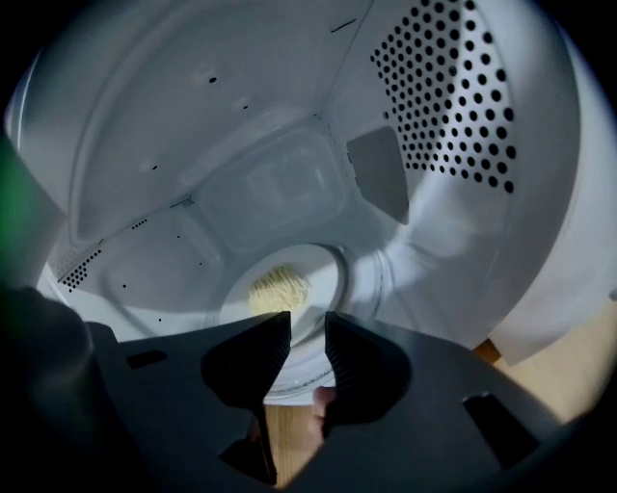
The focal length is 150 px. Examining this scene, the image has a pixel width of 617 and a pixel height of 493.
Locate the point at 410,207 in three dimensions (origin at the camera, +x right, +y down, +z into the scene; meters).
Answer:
(0.069, -0.025, 0.086)

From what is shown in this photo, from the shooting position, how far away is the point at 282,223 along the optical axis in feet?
0.862

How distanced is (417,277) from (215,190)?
31.5cm

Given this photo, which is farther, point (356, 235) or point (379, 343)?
point (356, 235)

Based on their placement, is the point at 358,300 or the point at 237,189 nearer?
the point at 358,300

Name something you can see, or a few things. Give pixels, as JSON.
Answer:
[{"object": "plate", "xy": [325, 278]}, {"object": "microwave", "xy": [194, 116]}]

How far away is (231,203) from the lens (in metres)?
0.244

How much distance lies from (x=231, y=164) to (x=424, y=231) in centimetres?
27.1

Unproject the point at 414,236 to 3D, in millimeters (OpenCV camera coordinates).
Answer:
(78, -6, 94)

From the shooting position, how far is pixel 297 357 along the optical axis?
4.04 inches

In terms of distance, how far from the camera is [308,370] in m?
0.092

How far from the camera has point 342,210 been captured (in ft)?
0.767

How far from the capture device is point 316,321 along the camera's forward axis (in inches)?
4.96

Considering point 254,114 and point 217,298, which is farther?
point 217,298

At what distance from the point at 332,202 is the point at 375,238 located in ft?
0.357

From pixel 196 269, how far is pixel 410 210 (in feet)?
0.997

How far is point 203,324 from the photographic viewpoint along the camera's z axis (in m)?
0.171

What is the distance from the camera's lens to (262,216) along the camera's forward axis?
10.16 inches
